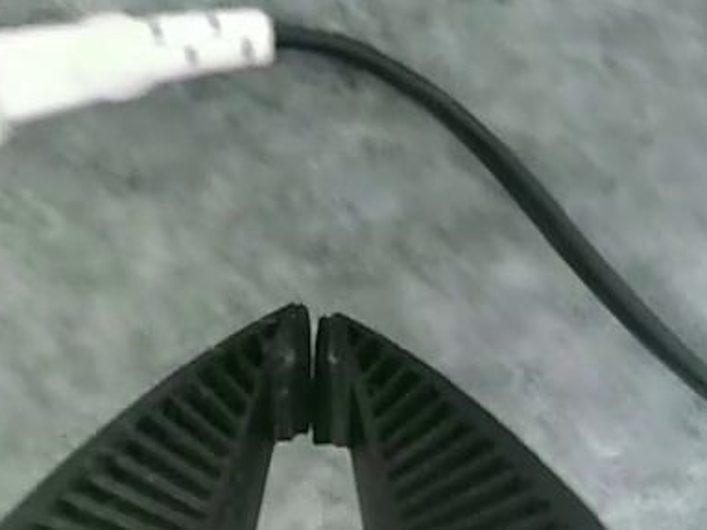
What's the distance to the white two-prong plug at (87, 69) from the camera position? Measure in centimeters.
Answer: 10.0 centimeters
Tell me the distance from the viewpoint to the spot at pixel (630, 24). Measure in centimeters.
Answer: 12.0 centimeters
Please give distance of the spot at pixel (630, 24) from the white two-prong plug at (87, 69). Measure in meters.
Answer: 0.077 meters
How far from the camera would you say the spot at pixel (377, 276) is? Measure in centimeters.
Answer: 13.1 centimeters
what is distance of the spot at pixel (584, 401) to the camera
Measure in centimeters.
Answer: 14.3 centimeters
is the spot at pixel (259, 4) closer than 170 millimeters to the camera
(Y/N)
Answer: Y
